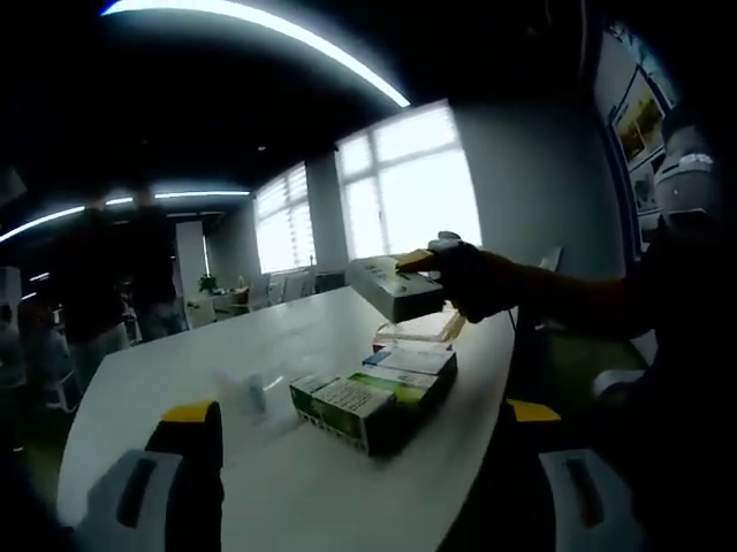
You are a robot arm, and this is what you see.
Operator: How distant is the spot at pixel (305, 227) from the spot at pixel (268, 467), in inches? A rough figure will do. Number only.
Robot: 160
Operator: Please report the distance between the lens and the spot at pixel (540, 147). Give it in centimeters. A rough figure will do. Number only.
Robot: 161
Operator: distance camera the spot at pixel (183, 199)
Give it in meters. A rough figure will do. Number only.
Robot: 3.86
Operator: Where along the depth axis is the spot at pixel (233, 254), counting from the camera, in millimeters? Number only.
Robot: 5664
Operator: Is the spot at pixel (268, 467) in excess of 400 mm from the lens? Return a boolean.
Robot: False
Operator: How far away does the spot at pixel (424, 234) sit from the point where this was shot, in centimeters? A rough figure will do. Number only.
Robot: 272
